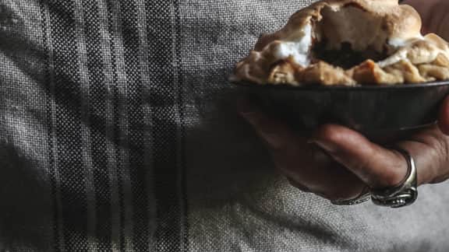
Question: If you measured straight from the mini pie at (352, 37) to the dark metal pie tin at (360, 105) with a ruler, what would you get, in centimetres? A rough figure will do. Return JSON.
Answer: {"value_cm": 6}

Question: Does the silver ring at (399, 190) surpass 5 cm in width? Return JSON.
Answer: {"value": false}

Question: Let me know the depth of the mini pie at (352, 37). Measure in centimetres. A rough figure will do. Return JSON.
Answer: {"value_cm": 60}

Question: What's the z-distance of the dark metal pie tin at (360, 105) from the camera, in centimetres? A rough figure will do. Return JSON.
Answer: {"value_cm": 55}

